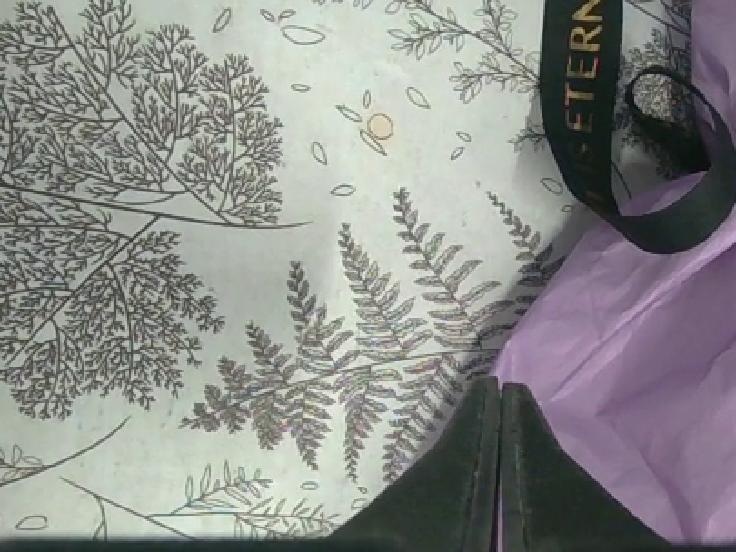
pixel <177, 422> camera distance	0.225 m
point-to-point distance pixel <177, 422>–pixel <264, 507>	0.036 m
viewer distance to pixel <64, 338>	0.215 m
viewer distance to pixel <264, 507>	0.234 m
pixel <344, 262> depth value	0.231 m
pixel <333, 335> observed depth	0.233 m
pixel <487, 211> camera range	0.239 m
